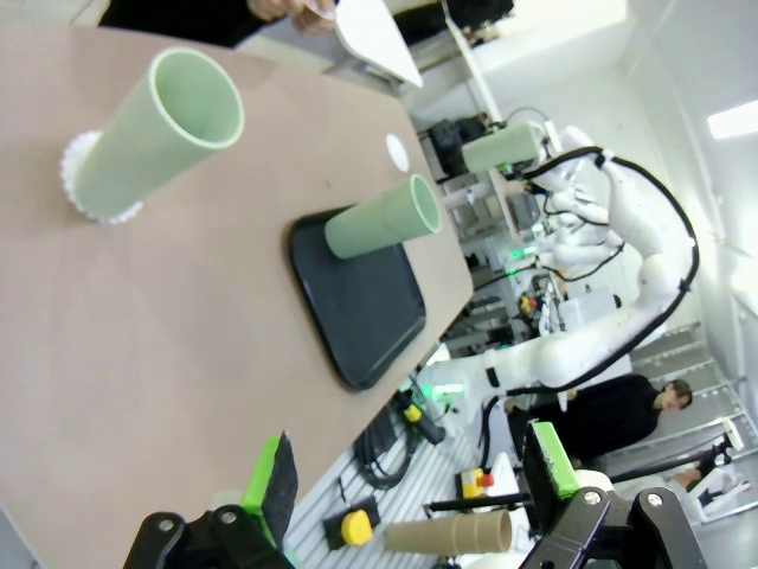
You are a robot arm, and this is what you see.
Let me check the distance from the cup located at (404, 213) to the black tray located at (364, 299). Tell me briefly. -> Roughly 0.184 m in a straight line.
How wide is the cup located at (404, 213), so I know how far to open the claw? Tell me briefly. -> I'd say 0.070 m.
Figure out the length of the cup located at (404, 213). Tell me briefly. -> 0.175 m or so.
Please report the distance between the lens and the cup located at (404, 213). Tell me briefly. -> It's about 0.564 m away.
